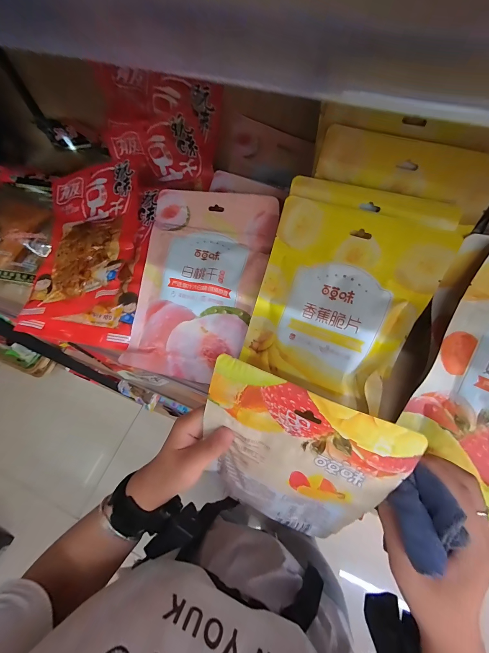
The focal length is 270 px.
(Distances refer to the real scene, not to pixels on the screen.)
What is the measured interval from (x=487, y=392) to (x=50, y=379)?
1.976 m

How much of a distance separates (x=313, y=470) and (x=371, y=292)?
7.27 inches

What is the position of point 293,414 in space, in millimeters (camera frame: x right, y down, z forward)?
(39, 71, 219)

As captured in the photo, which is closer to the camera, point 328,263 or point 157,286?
point 328,263

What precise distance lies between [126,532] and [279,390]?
9.55 inches

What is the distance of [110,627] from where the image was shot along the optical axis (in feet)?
0.716

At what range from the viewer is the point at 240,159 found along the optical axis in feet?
1.422

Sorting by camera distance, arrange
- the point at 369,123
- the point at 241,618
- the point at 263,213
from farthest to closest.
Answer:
the point at 263,213 > the point at 369,123 > the point at 241,618

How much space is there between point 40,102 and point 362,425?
728 mm

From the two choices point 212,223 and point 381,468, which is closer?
point 381,468

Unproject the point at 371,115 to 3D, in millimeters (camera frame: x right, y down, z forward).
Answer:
(125, -207, 266)

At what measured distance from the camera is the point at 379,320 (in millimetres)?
279

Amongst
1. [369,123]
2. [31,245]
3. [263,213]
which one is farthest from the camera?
[31,245]

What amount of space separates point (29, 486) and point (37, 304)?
1.900m

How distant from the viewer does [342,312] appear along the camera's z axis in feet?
0.960

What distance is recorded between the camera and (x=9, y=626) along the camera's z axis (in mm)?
217

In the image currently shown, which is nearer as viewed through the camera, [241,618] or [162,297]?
[241,618]

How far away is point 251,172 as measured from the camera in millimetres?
442

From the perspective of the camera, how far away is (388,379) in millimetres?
336

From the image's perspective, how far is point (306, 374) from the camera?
29.9 cm

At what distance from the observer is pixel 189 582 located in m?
0.259

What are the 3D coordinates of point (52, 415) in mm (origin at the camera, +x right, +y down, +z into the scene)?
(-1158, 537, 1634)

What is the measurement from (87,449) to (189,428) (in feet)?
6.021
